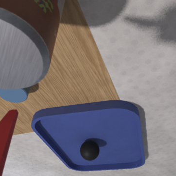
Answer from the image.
1. How far forward is the ball seen at x=89, y=150, measured from the fingertips along where the gripper points, in centimetres? Reply in plain English.
10.1 centimetres in the pointing direction.
2. If I wanted my jaws lined up with the ball seen at x=89, y=150, how far would I slide sideways, in centimetres? Reply in plain English.
Around 1.1 centimetres to the left.
3. Is the TCP nearer the can seen at x=0, y=39 or the cylinder seen at x=14, y=94? Reply in plain English.
Go with the can.
4. What is the remaining forward travel for the fingers to reach the tray seen at x=96, y=129, in centimetres? Reply in plain English.
Looks like 13.2 centimetres.
